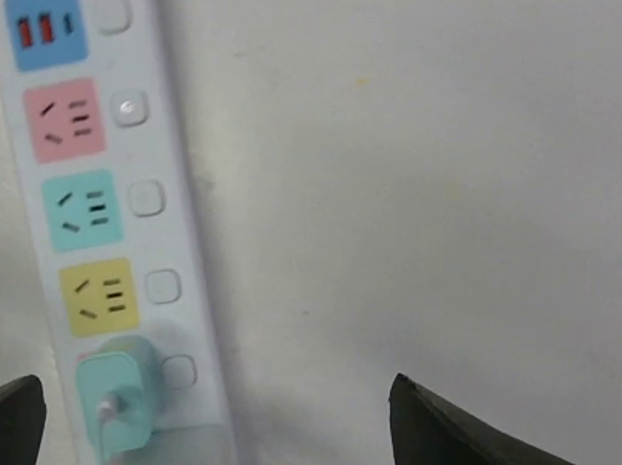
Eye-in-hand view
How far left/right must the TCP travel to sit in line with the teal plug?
0.042 m left
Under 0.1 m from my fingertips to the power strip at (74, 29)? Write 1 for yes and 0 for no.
0
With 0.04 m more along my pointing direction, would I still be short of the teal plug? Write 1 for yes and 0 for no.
1
